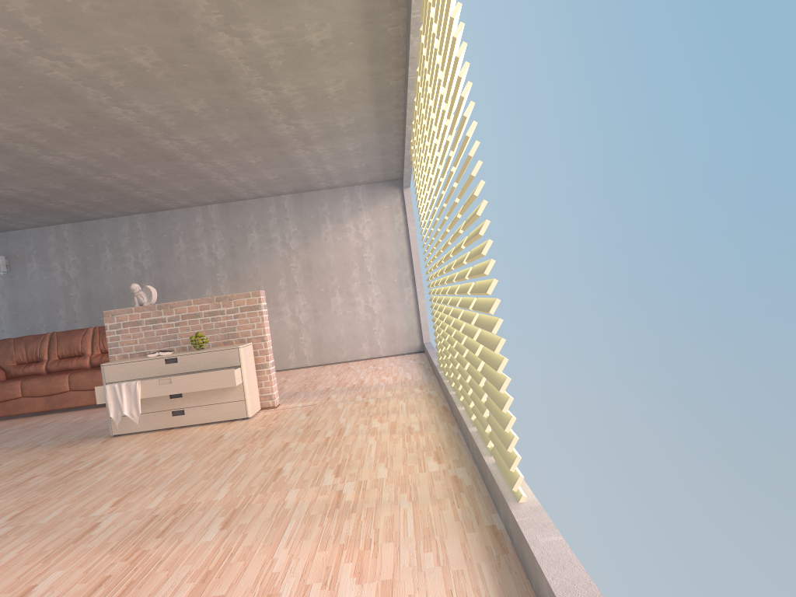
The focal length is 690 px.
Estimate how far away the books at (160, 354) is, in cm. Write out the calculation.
Edge pixels: (147, 355), (173, 352)
Real span ≈ 22.9 cm
Apparent span = sqrt((173 - 147)^2 + (355 - 352)^2) = 26 px
Depth = focal length * real span / apparent span = 690 * 22.9 / 26 = 607.7 cm
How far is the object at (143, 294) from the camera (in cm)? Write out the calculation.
Edge pixels: (130, 290), (156, 290)
Real span ≈ 23.0 cm
Apparent span = 156 - 130 = 26 px
Depth = focal length * real span / apparent span = 690 * 23.0 / 26 = 610.4 cm
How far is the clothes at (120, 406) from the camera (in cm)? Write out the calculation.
Edge pixels: (116, 382), (116, 426)
Real span ≈ 34.7 cm
Apparent span = 426 - 382 = 44 px
Depth = focal length * real span / apparent span = 690 * 34.7 / 44 = 544.2 cm
